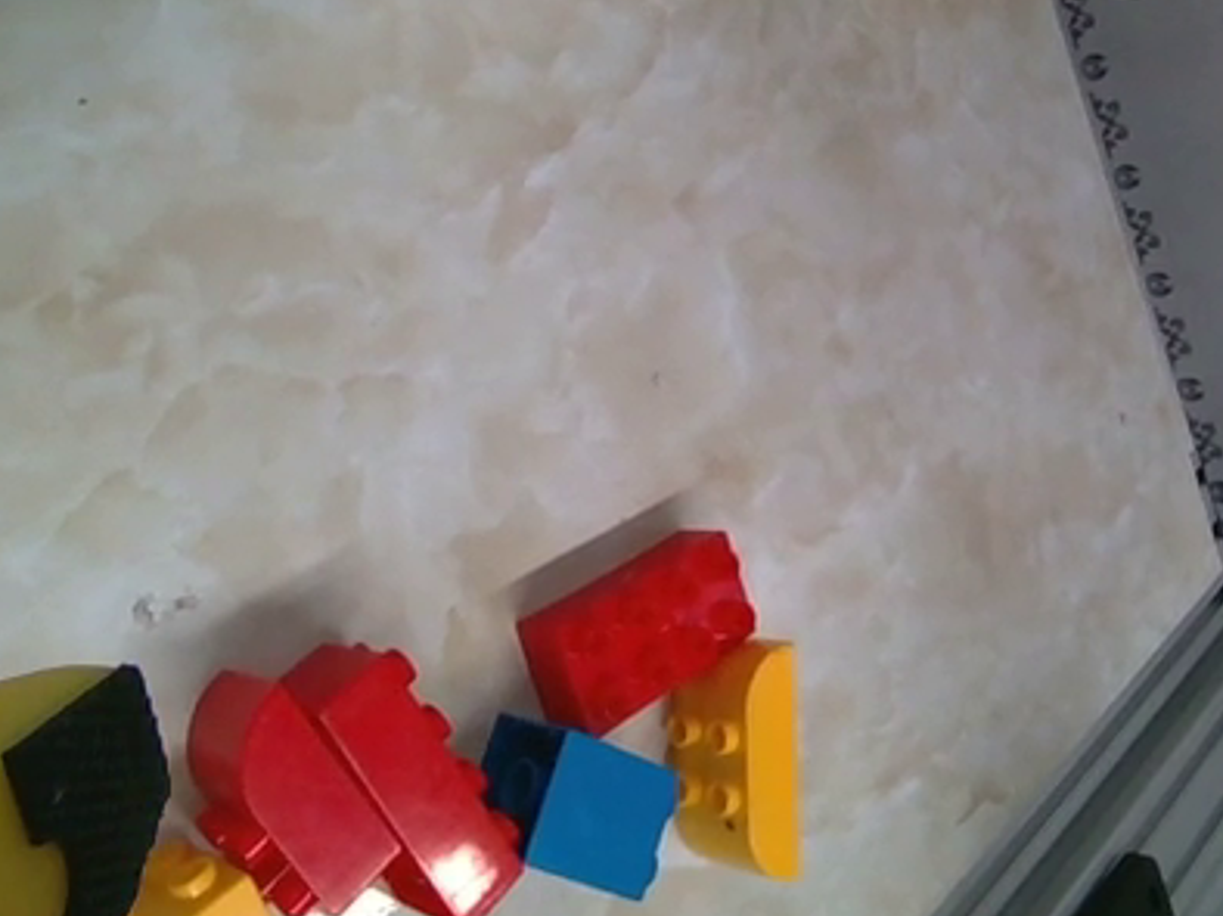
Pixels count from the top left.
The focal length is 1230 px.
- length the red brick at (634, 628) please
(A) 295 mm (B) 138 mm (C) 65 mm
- C
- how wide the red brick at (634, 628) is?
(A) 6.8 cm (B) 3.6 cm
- B
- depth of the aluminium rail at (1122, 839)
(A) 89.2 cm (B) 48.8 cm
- B
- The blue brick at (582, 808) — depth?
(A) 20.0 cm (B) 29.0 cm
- B
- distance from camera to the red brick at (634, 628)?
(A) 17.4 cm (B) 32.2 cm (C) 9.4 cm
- B
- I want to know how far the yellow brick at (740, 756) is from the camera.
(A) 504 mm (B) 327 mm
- B
